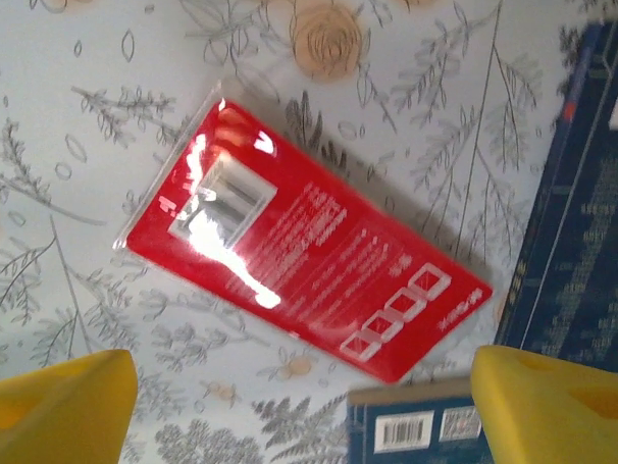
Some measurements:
<question>From fingertips to the red packet at x=303, y=270, what's the distance?</question>
<answer>roughly 85 mm</answer>
